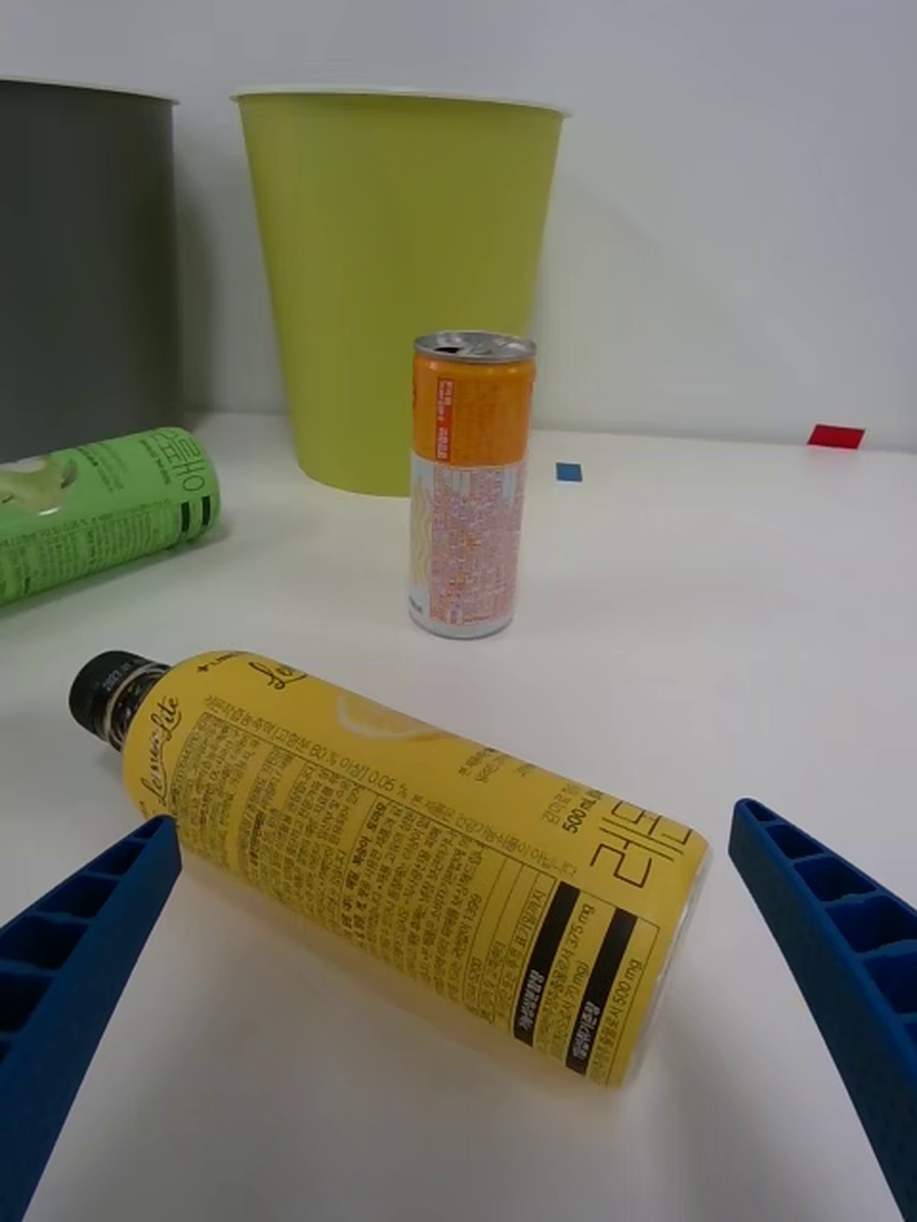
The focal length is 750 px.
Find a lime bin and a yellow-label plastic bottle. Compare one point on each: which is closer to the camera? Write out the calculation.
Lime bin: at (398, 268), depth ≈ 42.5 cm
Yellow-label plastic bottle: at (402, 862), depth ≈ 18.0 cm
Compare the depths: 18.0 < 42.5
Closer: yellow-label plastic bottle
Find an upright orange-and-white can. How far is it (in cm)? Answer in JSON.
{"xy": [472, 484], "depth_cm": 31.7}
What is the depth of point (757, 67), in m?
0.519
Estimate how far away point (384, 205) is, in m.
0.404
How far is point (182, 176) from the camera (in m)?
0.565
